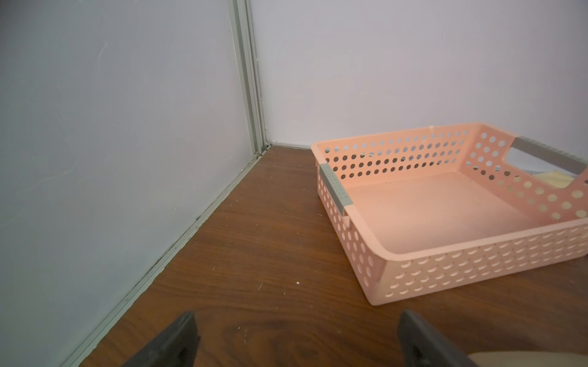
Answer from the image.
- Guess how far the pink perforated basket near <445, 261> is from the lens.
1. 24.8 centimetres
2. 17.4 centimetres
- 2
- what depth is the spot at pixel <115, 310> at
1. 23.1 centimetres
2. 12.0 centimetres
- 1
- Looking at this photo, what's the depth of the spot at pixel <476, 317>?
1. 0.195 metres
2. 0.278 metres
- 1
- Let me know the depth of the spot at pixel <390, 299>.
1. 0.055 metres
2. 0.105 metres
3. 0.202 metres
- 3
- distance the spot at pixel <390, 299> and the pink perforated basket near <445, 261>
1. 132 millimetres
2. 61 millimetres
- 2
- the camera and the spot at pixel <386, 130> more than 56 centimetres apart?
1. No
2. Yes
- 1
